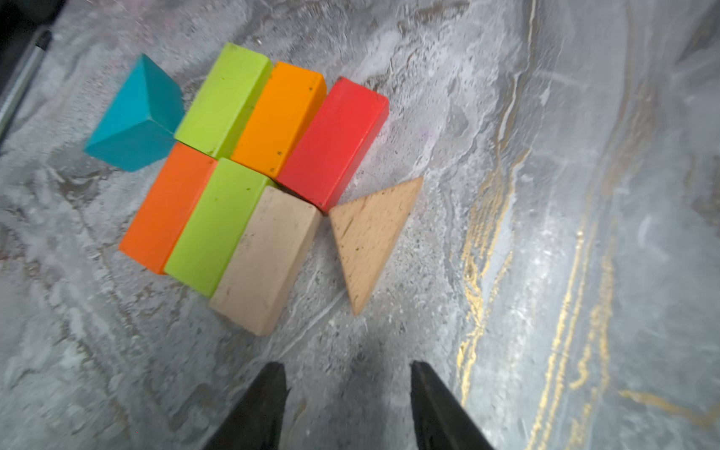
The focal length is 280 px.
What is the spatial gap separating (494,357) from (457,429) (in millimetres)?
64

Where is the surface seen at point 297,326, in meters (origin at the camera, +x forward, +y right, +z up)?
(0.133, -0.029, -0.045)

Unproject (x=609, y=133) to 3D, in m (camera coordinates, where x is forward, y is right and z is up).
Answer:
(0.133, 0.114, 0.039)

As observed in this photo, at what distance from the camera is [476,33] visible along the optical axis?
0.151m

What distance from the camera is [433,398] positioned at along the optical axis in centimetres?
7.8

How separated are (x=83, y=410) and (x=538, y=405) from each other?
0.211 meters

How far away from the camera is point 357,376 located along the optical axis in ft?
0.414

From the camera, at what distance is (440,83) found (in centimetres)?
14.8

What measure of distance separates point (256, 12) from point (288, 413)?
0.688ft

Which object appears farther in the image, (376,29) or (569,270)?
(376,29)

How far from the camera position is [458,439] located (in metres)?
0.065

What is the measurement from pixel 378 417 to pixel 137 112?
0.174 meters

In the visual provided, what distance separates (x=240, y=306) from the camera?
0.124 m

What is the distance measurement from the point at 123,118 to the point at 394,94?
0.137 meters

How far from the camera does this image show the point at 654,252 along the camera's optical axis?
121 mm

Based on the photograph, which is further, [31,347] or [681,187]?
[31,347]

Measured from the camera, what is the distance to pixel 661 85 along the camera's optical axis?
0.439 feet

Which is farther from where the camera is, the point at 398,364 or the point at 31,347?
the point at 31,347

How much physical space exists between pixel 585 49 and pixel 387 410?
18.4 centimetres

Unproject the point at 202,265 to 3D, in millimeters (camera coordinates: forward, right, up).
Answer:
(130, -74, -17)

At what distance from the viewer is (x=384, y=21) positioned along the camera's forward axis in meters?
0.159
